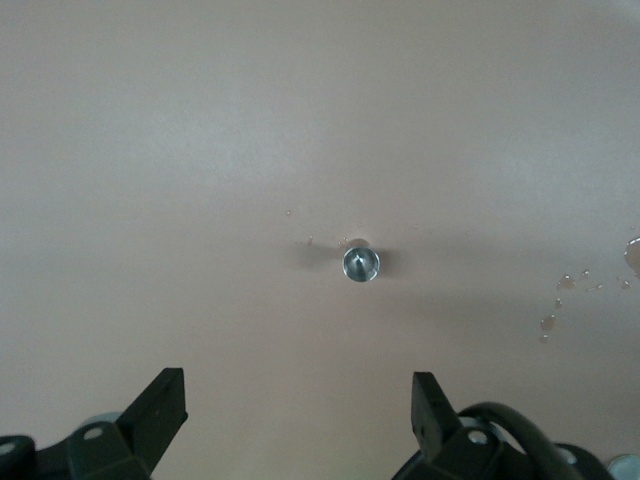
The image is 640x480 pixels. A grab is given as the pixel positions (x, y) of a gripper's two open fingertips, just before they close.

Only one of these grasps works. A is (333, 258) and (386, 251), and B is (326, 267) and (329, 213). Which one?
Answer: A

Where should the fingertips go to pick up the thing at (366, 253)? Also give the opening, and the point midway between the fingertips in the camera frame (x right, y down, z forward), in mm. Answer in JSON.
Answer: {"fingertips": [[336, 266], [384, 256]], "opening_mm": 68, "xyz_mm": [52, 24, 540]}

